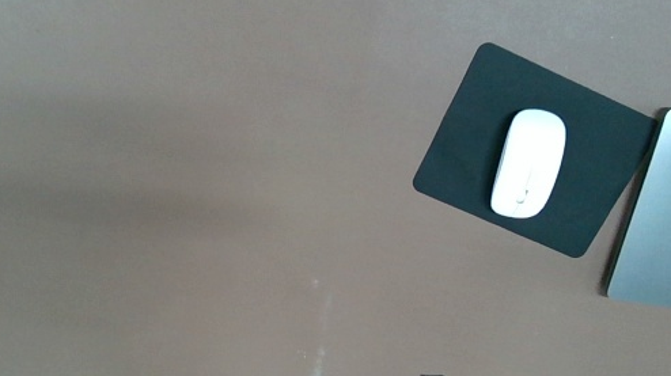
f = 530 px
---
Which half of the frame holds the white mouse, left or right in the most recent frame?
Right

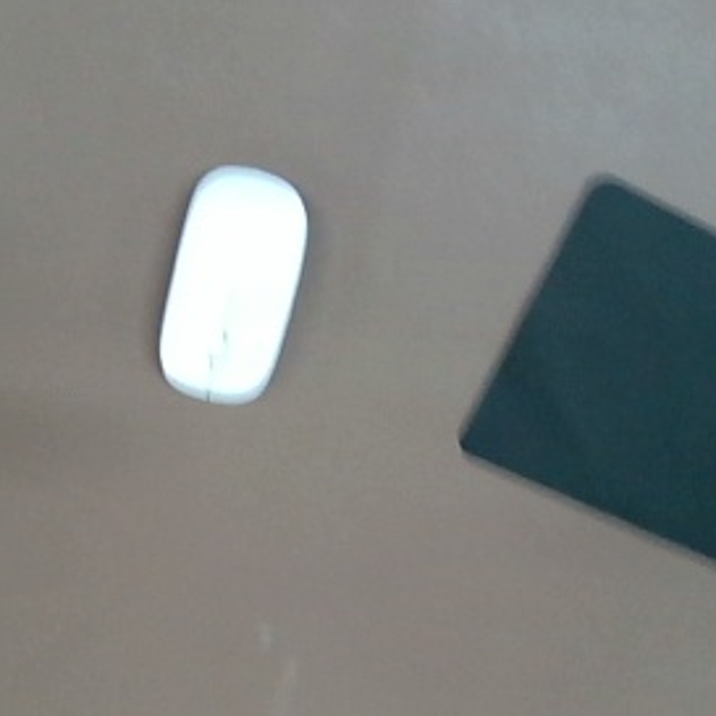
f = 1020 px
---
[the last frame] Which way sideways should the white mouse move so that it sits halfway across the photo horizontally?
Right

